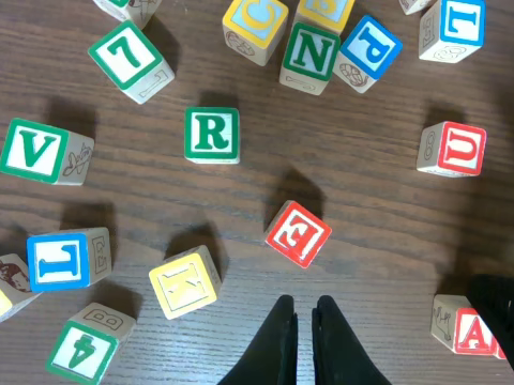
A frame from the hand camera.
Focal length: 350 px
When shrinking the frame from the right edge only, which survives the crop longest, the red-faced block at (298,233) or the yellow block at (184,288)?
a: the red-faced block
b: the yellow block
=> b
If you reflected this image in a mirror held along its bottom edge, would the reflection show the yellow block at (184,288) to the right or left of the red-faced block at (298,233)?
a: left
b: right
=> a
